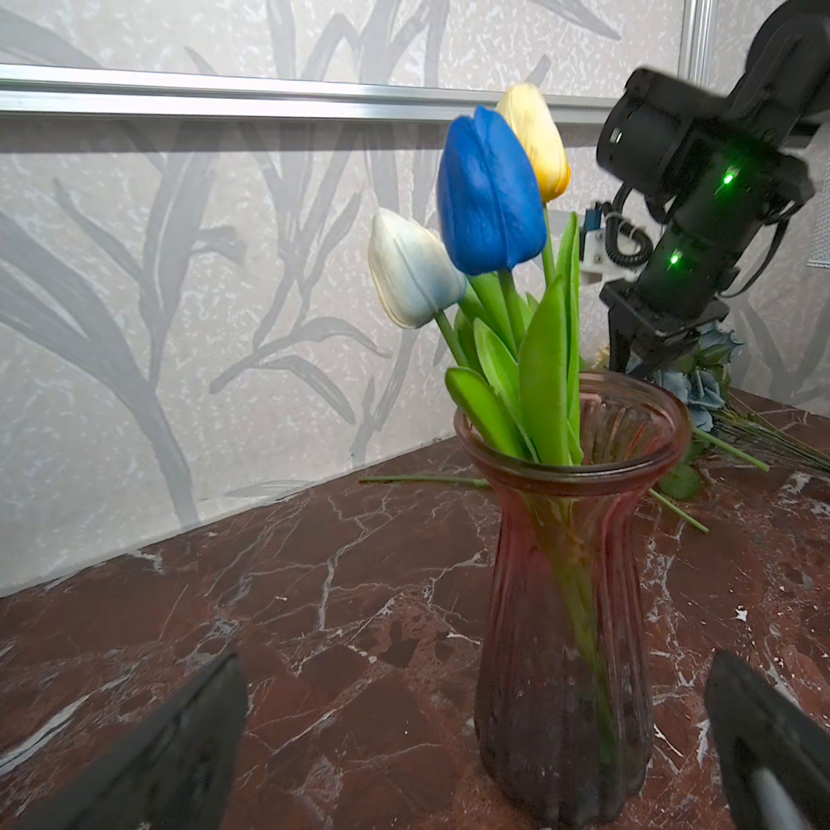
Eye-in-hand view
If this image had been mistakenly mirrored left-to-right, on which side of the white tulip at [419, 281] would the vase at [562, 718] appear, right or left? -> left
From the camera's perspective, should a hand pushing the vase sideways toward the gripper start on its right or left side? -> right
A horizontal line sweeps up the photo from the bottom edge. Which of the vase or the white tulip at [419, 281] does it touch first? -> the vase
With a gradient filter shading the lower part of the frame, which of the vase or the white tulip at [419, 281] receives heavier shading? -> the vase
When rendering a z-buffer whose values increase with distance from the camera, which has the larger value, the vase or the blue tulip at [488, 197]? -> the vase
Would it be correct to say the blue tulip at [488, 197] sits farther from the lens than the vase? -> no
